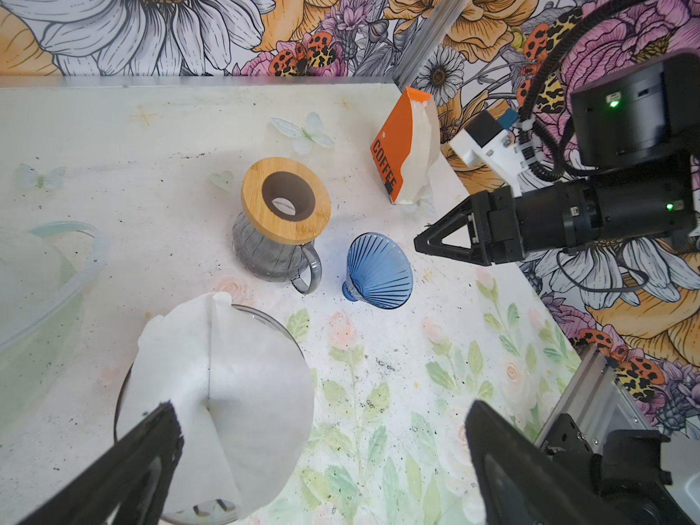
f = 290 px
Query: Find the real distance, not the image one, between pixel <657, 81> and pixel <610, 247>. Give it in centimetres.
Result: 49.7 cm
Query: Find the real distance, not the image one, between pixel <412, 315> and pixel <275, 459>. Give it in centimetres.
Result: 33.2 cm
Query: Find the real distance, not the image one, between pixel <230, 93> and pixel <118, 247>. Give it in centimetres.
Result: 30.5 cm
